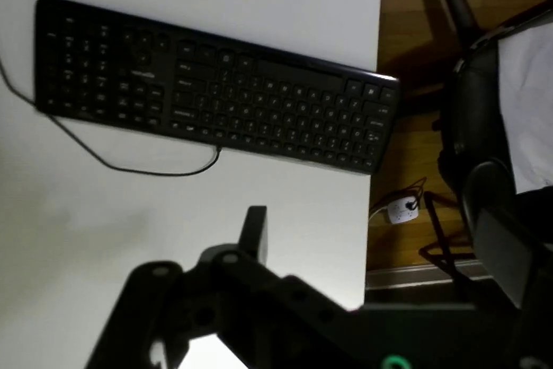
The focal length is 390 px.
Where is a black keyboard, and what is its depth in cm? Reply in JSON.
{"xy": [134, 72], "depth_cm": 47.5}
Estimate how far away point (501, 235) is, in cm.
13.8
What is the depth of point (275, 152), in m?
0.530
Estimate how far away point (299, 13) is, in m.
0.473
